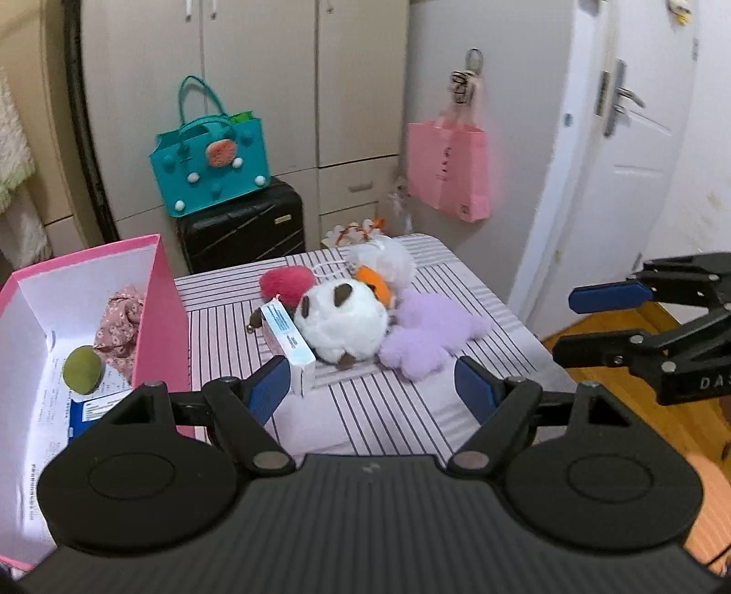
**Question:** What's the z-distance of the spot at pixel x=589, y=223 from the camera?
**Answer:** 86.5 cm

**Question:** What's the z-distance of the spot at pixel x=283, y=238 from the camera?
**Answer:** 94.0 cm

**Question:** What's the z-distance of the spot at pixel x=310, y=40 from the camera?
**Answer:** 83.6 cm

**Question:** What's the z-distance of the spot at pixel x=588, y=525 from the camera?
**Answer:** 3.5 cm

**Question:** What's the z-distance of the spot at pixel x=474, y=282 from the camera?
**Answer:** 42.3 cm

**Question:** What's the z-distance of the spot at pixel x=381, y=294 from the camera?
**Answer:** 33.4 cm

